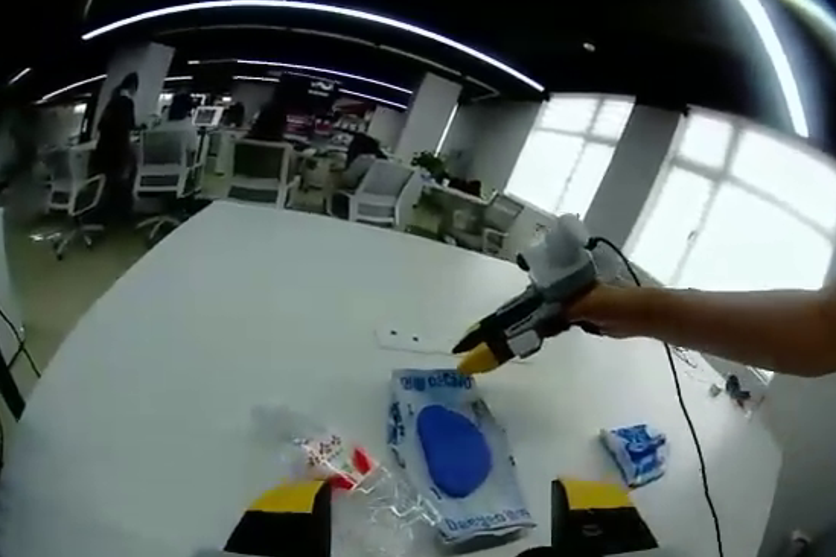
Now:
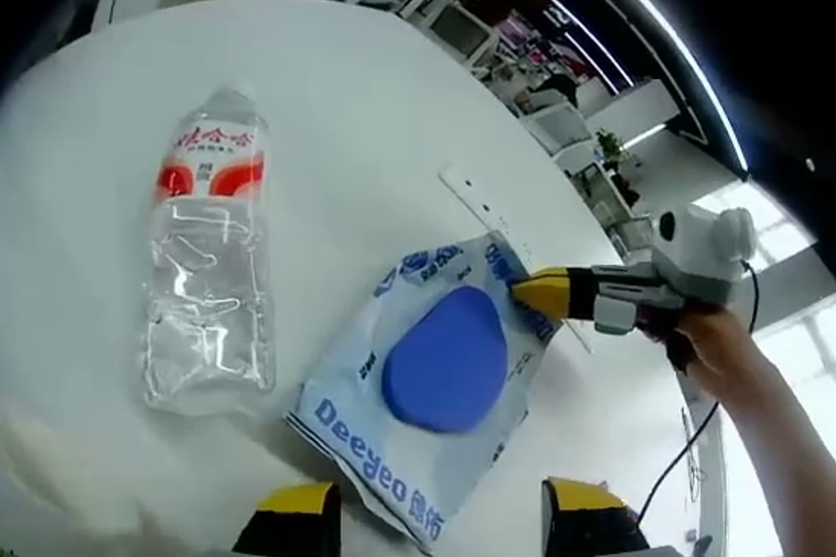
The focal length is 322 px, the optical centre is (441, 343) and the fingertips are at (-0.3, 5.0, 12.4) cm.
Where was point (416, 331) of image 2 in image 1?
[427, 450]
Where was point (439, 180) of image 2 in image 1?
[381, 348]
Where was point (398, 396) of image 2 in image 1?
[453, 487]
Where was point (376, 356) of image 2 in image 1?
[429, 481]
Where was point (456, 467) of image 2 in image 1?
[504, 484]
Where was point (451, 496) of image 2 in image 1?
[516, 495]
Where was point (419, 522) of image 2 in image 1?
[518, 519]
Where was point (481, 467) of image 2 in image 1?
[512, 472]
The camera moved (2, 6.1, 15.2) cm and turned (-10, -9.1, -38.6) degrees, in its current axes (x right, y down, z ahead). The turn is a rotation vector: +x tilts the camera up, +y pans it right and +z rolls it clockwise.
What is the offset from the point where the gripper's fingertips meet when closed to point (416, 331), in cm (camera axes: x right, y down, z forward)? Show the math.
Same point in image 1: (427, 450)
Lens distortion: too large to triangulate
Depth ~ 18.2 cm
Right of the camera = (x - centre x) * depth / focal length = (416 - 441) * 18.2 / 322 = -1.4 cm
Down from the camera = (y - centre y) * depth / focal length = (331 - 343) * 18.2 / 322 = -0.7 cm
Offset = (right, down, depth) - fingertips = (-1.4, -0.7, 18.2) - (-0.3, 5.0, 12.4) = (-1.1, -5.7, 5.8) cm
If I closed now, would that point be between the fingertips? no
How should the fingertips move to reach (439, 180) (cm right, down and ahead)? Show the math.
Same point in image 1: (381, 348)
Lens distortion: too large to triangulate
Depth ~ 28.1 cm
Right of the camera ~ -0.2 cm
Down from the camera ~ -15.7 cm
Offset = (right, down, depth) - fingertips = (-0.2, -15.7, 28.1) - (-0.3, 5.0, 12.4) = (0.1, -20.7, 15.7) cm
If I closed now, would that point be between the fingertips? no
